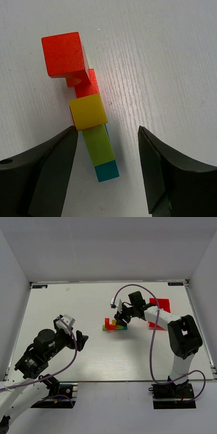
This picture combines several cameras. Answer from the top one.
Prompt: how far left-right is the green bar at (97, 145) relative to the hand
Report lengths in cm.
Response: 1.2 centimeters to the left.

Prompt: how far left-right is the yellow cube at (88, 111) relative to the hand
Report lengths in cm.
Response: 1.5 centimeters to the left.

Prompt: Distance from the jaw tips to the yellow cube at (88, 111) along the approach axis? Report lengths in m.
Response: 0.006 meters.

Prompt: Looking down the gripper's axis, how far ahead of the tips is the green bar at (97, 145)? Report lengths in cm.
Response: 0.9 centimeters.

